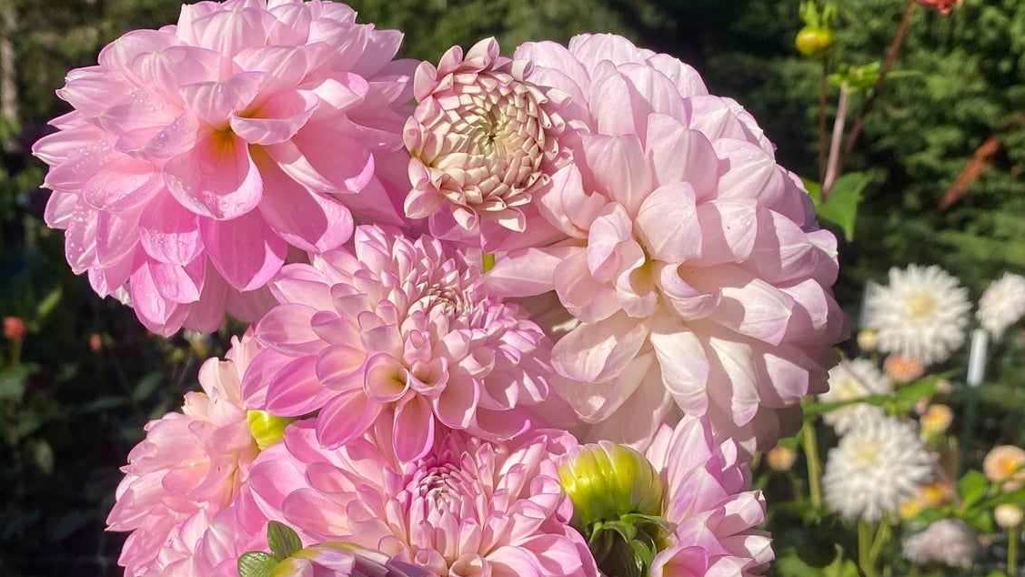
Prompt: Camera distance of the point at (200, 105) in centimetres?
Response: 47

Prompt: How far into the scene is the unopened dahlia bud @ (479, 145), counting from the camera in centimetres?
Response: 46

Prompt: Is the gap between the camera and the bouquet of pink dahlias smaller than 19 centimetres? (Y/N)
Response: N

Prompt: What distance separates the point at (291, 426) from the point at (508, 217) in centimetres?
Response: 9

Prompt: Could you estimate how far the pink dahlia flower @ (676, 255) is from the camera in centimetres?
Response: 47

